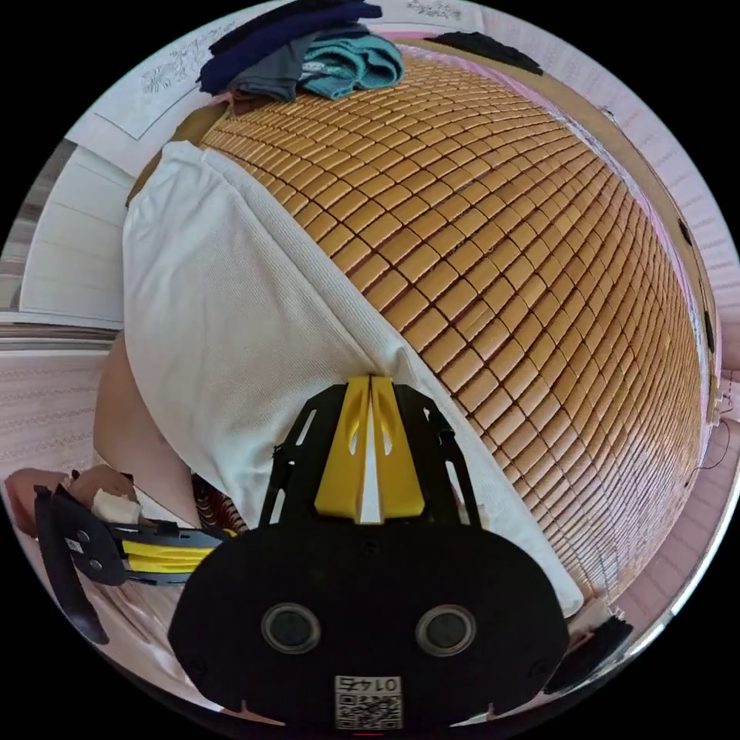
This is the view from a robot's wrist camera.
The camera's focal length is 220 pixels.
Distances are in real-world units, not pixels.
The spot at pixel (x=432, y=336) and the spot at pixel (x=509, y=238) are 14.2cm apart.
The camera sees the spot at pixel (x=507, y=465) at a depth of 18.5cm.
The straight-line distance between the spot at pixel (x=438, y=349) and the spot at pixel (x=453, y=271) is 7.5cm.
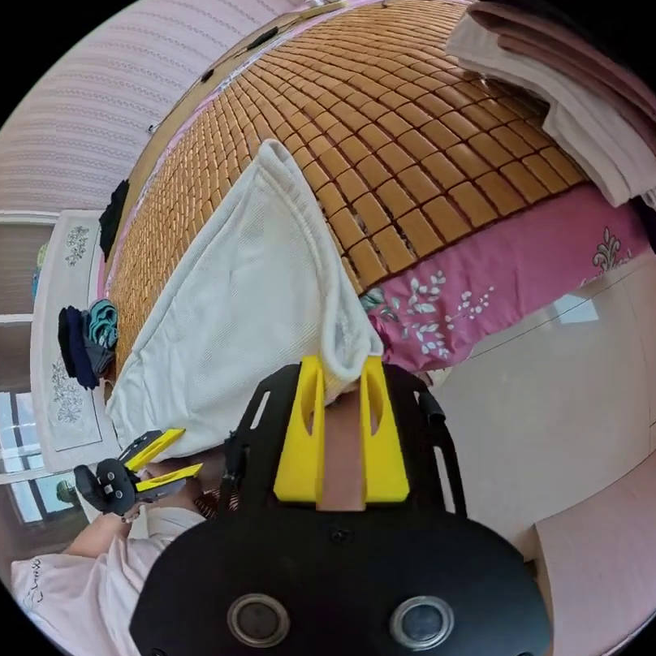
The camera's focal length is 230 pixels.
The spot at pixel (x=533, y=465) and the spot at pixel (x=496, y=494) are 16.0cm apart.
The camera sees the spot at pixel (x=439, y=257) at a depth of 16.2cm.
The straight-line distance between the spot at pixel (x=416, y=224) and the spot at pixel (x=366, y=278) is 6.2cm.
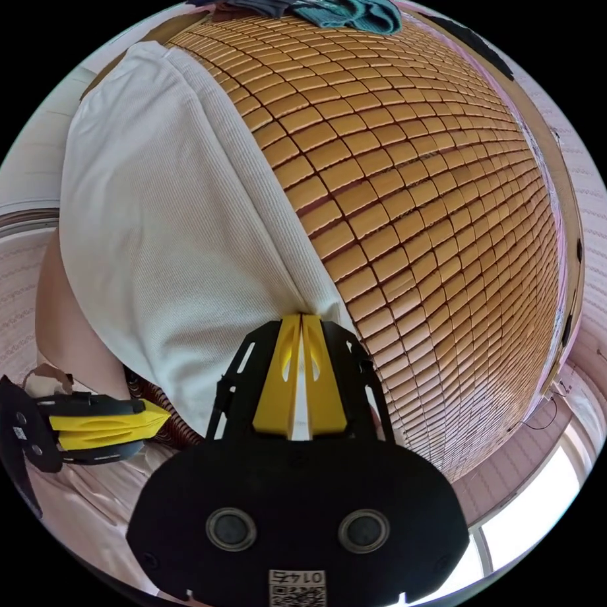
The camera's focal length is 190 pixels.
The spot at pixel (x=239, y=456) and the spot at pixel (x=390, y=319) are 19.0cm apart.
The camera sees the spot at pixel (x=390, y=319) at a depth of 19.1cm.
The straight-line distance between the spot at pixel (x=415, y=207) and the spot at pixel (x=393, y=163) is 5.1cm.
